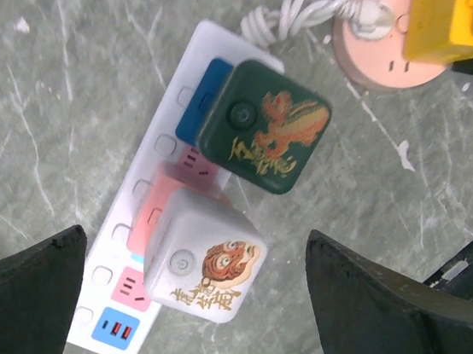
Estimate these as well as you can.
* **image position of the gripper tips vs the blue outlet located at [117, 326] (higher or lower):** higher
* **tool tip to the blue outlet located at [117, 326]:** 22.5 cm
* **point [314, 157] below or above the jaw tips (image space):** above
